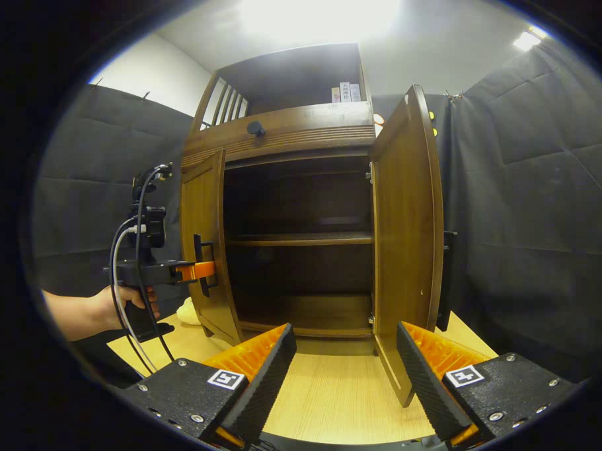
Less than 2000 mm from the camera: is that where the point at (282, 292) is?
yep
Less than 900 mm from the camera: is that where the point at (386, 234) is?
yep
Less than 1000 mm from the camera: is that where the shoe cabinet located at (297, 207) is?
yep
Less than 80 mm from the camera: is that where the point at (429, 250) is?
nope
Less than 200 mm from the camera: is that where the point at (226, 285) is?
nope
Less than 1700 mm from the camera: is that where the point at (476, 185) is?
yep
